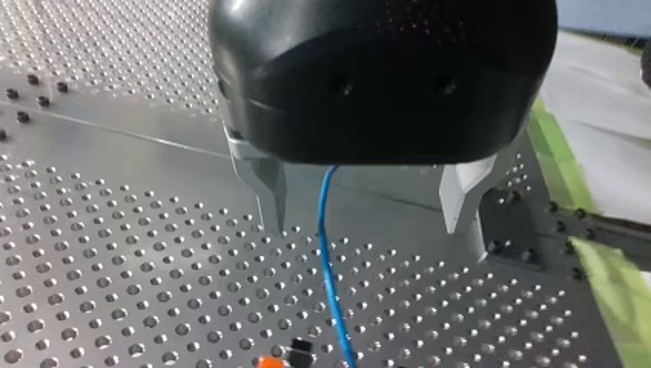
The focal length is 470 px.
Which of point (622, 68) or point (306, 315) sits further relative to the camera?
point (622, 68)

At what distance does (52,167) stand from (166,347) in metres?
0.194

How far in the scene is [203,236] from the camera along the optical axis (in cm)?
35.0

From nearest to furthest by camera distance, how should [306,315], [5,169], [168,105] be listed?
[306,315]
[5,169]
[168,105]

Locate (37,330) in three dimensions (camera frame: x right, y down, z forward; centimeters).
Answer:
(-17.4, 7.9, 27.8)

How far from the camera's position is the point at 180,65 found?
1.783 ft

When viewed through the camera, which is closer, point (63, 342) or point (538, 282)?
point (63, 342)

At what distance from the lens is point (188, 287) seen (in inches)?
12.46

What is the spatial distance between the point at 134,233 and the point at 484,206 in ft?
1.004

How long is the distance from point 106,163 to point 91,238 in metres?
0.086

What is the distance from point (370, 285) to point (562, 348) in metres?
0.143

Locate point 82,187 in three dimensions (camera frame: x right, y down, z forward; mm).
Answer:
(-195, -8, 367)

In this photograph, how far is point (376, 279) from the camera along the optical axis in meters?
0.353

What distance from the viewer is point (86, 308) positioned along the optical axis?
29.3cm

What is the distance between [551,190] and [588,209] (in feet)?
0.128

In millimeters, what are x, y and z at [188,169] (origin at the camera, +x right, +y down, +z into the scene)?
(-124, -25, 405)

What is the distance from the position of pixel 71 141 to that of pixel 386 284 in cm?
29.3

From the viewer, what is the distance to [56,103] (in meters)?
0.440

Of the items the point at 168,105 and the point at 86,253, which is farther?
the point at 168,105

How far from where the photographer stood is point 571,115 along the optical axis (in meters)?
0.656

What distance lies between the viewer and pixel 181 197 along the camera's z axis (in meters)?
0.378

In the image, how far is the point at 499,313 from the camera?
0.350 metres

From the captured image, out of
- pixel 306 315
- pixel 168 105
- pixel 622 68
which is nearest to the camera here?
pixel 306 315
